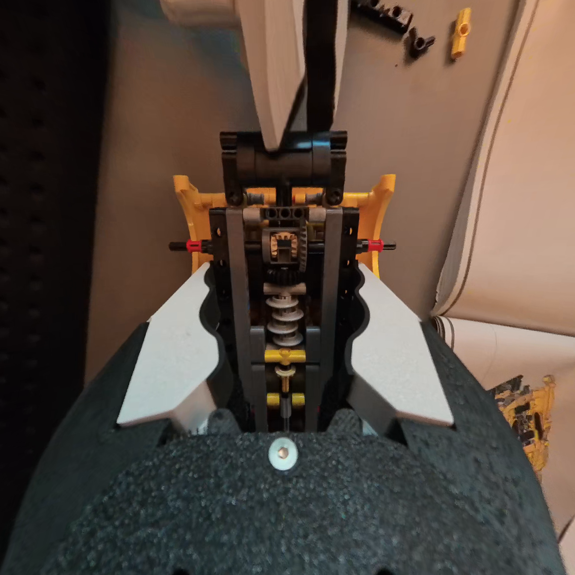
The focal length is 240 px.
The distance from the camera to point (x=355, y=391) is 7.0 cm.
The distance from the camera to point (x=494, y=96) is 17.0 cm.
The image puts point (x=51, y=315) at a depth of 18.8 cm.
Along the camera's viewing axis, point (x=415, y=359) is 7.4 cm out.
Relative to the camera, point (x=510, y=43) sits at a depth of 16.3 cm.
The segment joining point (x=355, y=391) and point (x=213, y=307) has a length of 6.4 cm.
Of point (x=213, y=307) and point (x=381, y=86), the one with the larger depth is point (x=381, y=86).
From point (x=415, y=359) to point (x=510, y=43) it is 23.5 cm.
